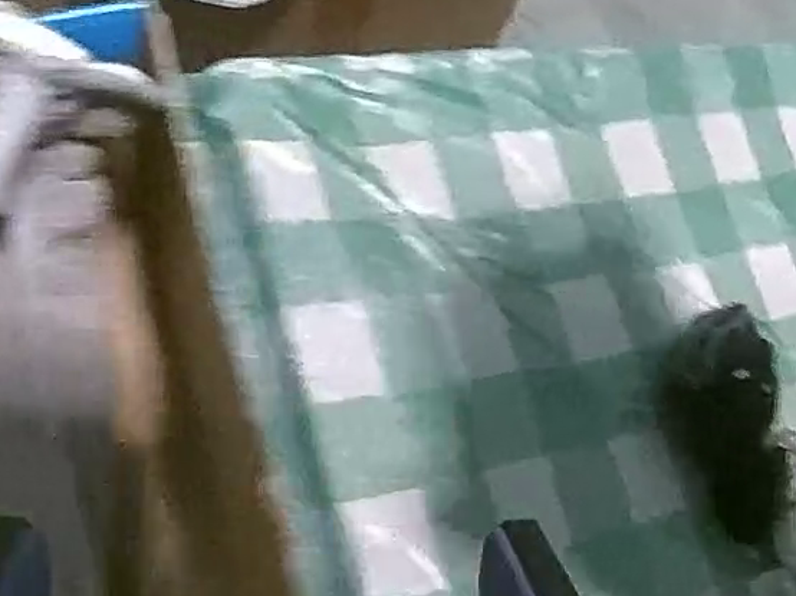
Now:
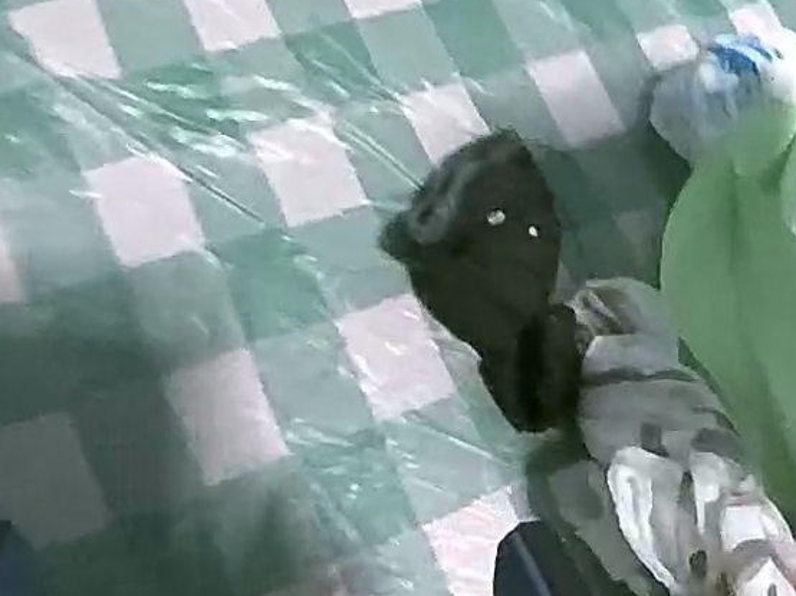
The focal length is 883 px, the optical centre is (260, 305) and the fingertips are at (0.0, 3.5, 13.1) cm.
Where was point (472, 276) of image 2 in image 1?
[719, 417]
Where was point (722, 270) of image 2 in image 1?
out of view
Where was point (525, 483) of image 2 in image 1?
[736, 583]
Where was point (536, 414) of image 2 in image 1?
[750, 529]
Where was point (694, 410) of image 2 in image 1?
out of view
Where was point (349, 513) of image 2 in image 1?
[615, 595]
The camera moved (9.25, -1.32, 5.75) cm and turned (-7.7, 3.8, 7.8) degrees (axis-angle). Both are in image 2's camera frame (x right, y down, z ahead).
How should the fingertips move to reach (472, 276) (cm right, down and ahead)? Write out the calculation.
In image 1: (719, 417)
Lens distortion: too large to triangulate
Depth ≈ 25.8 cm
Right of the camera = (x - centre x) · depth / focal length = (472 - 260) · 25.8 / 883 = 6.2 cm
Down from the camera = (y - centre y) · depth / focal length = (276 - 305) · 25.8 / 883 = -0.8 cm
Offset = (right, down, depth) - fingertips = (6.2, -0.8, 25.8) - (0.0, 3.5, 13.1) = (6.2, -4.3, 12.7) cm
Between the fingers? no
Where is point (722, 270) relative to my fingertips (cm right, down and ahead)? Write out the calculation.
In image 1: out of view, so can't triangulate
Depth ≈ 27.8 cm
Right of the camera ≈ 16.1 cm
Down from the camera ≈ -1.2 cm
Offset = (right, down, depth) - fingertips = (16.1, -1.2, 27.8) - (0.0, 3.5, 13.1) = (16.1, -4.7, 14.7) cm
Between the fingers? no
